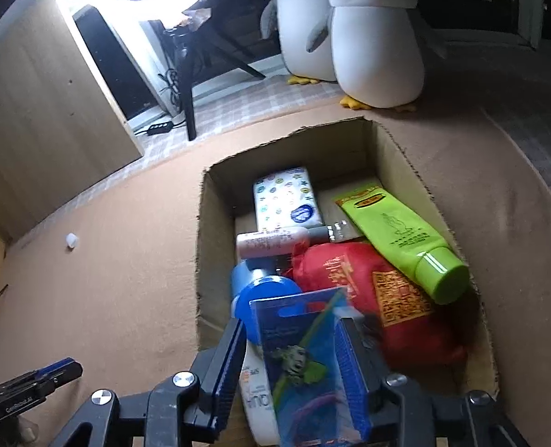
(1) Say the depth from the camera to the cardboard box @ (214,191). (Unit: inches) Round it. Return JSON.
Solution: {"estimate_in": 11}
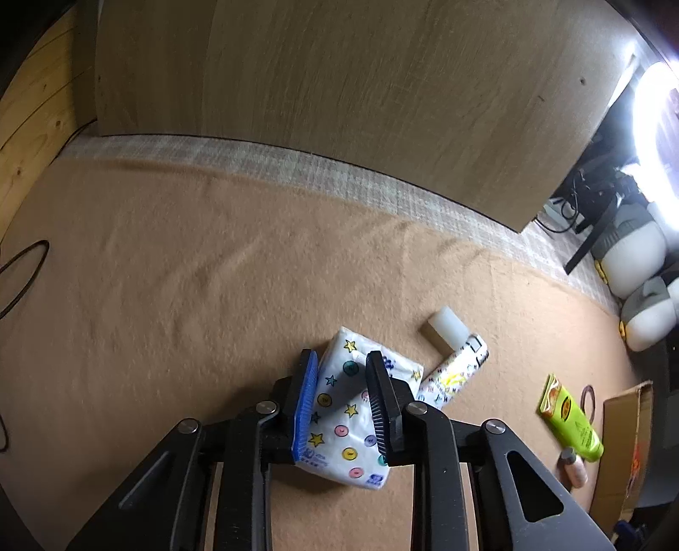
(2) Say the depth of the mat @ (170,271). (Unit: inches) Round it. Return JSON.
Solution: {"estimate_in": 6}
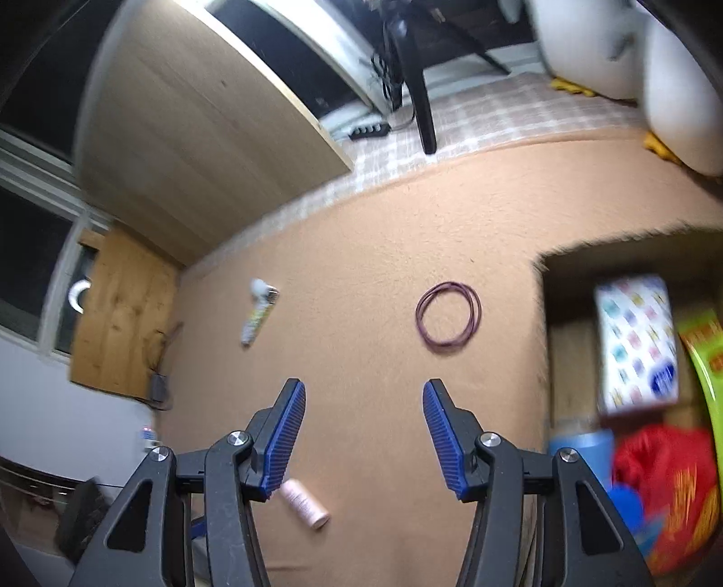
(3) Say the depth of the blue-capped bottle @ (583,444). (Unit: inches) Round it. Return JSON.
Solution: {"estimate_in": 4}
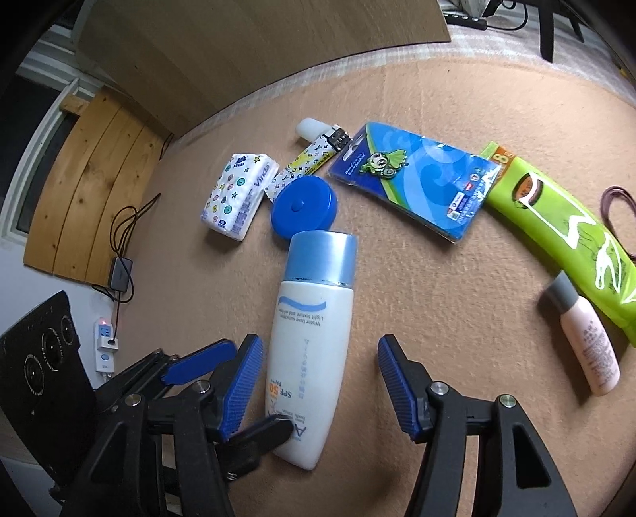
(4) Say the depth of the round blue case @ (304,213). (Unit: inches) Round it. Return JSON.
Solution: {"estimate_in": 7}
